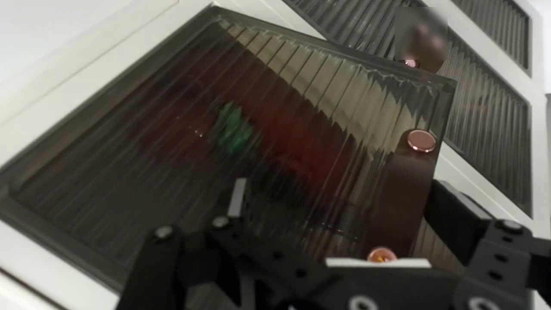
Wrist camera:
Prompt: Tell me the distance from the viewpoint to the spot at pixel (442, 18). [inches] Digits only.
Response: 18.1

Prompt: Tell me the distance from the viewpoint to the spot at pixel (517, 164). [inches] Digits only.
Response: 15.6

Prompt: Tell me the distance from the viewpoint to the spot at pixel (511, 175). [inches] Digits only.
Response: 15.0

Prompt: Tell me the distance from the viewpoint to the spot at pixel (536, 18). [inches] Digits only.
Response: 25.0

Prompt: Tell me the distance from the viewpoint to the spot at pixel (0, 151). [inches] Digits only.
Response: 6.6

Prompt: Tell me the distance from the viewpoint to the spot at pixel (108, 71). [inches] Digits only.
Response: 8.2

